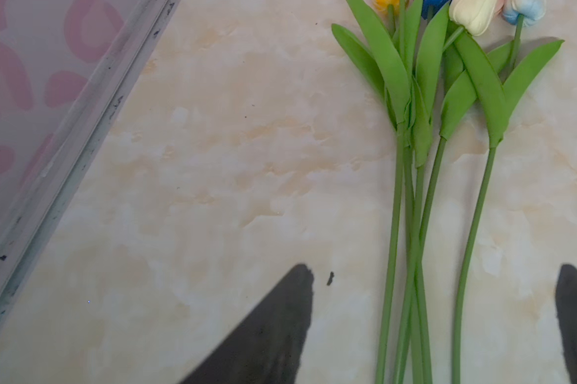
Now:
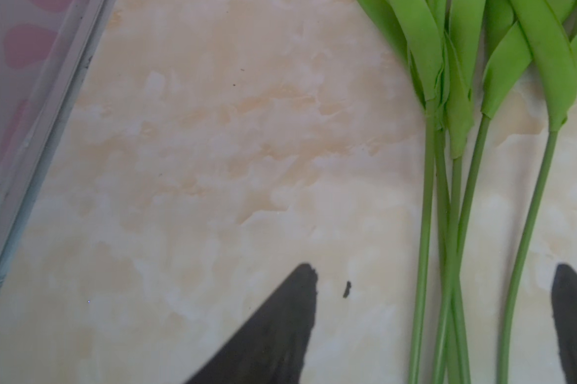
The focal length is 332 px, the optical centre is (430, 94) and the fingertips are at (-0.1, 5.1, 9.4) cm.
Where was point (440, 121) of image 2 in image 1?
[407, 140]
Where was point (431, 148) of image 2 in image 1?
[400, 162]
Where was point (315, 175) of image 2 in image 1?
[308, 186]
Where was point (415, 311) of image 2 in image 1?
[385, 294]
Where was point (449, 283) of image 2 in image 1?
[413, 267]
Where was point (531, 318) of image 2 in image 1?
[481, 298]
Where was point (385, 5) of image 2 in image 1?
[369, 57]
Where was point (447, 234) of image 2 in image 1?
[412, 228]
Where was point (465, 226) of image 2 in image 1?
[427, 223]
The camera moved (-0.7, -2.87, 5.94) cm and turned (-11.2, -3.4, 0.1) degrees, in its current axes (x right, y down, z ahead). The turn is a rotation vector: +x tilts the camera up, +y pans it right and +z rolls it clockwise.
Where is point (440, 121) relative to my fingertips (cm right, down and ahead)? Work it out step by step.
Same point in image 1: (407, 140)
Lens distortion: small
Without the rotation = (407, 140) rotated by (11.2, 3.4, -0.1) degrees = (427, 75)
Shift in y = 75 - 121 = -46 px
Pixels from centre = 75 - 94 = -19 px
Depth = (focal length * move down - pixels from centre * move ahead) / shift = (332 * (-2.87) - (-19) * 5.94) / (-46) = (-952.84 - (-112.86)) / (-46) = -839.98 / (-46) = 18.3 cm
Right of the camera = (x - centre x) * depth / focal length = (440 - 430) * 18.3 / 332 = 0.6 cm
Down from the camera = (y - centre y) * depth / focal length = (121 - 94) * 18.3 / 332 = 1.5 cm
From the fingertips = (right, down, depth) - fingertips = (0.6, 1.5, 18.3) - (-0.1, 5.1, 9.4) = (0.7, -3.6, 8.9) cm
Between the fingers? no
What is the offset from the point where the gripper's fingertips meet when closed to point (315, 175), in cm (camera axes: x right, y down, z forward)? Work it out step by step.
Same point in image 1: (308, 186)
Lens distortion: small
Without the rotation = (308, 186) rotated by (11.2, 3.4, -0.1) degrees = (334, 118)
Shift in y = 118 - 175 = -57 px
Pixels from centre = 118 - 94 = 24 px
Depth = (focal length * move down - pixels from centre * move ahead) / shift = (332 * (-2.87) - 24 * 5.94) / (-57) = (-952.84 - 142.56) / (-57) = -1095.4 / (-57) = 19.2 cm
Right of the camera ≈ -6.7 cm
Down from the camera ≈ 4.4 cm
From the fingertips = (right, down, depth) - fingertips = (-6.7, 4.4, 19.2) - (-0.1, 5.1, 9.4) = (-6.6, -0.7, 9.8) cm
Between the fingers? no
